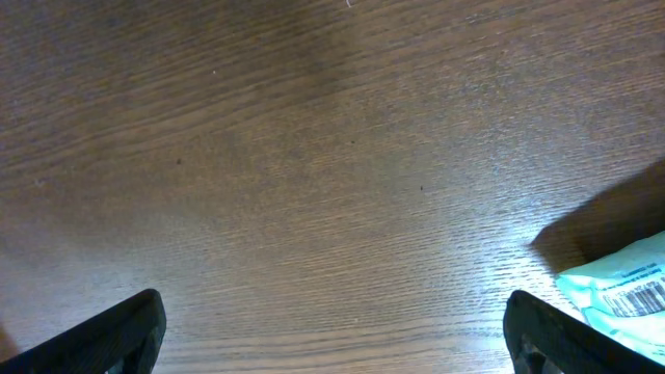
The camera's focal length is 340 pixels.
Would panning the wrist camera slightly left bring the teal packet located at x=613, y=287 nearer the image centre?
no

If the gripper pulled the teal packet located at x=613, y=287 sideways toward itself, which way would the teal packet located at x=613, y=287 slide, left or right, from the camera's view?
left

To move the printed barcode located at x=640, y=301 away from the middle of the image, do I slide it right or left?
right

